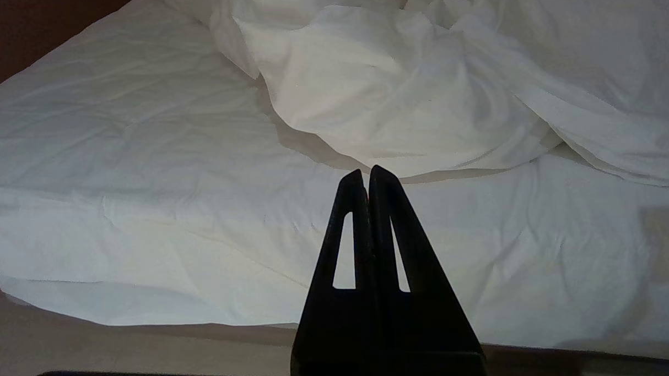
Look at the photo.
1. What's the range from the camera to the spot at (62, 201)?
493 millimeters
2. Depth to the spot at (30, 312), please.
940 millimeters
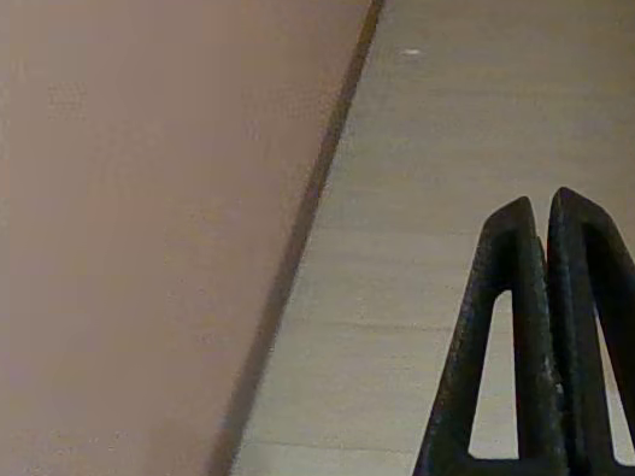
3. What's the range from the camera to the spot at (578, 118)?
1348 millimeters
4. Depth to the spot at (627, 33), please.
1504 millimeters
